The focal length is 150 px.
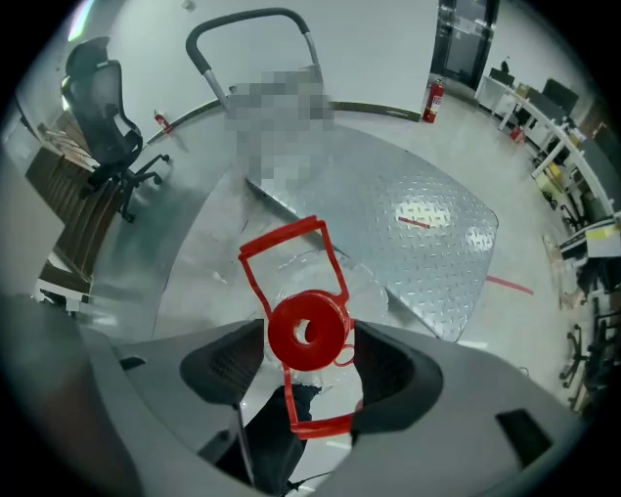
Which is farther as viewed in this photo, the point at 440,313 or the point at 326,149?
the point at 326,149

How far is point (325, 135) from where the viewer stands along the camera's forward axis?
27.75 inches

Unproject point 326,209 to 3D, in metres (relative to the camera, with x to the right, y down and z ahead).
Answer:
(0.056, -0.139, 0.521)

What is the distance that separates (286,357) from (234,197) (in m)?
0.729

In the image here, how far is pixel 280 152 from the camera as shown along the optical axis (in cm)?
70.8

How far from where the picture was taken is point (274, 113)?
0.558 metres

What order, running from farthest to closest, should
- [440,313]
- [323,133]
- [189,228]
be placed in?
1. [323,133]
2. [189,228]
3. [440,313]

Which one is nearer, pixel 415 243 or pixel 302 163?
pixel 415 243

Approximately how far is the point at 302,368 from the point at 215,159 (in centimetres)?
90.7

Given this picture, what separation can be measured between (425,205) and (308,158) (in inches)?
21.59

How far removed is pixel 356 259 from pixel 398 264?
0.128m

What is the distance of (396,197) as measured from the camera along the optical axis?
1.585ft

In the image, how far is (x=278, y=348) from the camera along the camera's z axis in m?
0.087

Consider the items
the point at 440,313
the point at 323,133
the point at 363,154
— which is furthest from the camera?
the point at 323,133

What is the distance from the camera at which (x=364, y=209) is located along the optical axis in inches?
19.32

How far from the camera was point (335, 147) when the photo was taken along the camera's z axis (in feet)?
2.121

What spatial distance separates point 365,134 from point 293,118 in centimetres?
43.9

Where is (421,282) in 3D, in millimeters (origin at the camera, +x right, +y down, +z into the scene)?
(326, 98, 368)

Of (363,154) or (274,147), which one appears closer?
(363,154)

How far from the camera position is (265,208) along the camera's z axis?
2.552 ft

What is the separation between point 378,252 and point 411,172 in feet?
1.328

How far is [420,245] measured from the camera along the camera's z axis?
40.6 cm

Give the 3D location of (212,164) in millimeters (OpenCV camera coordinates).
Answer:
(-495, -425, 615)
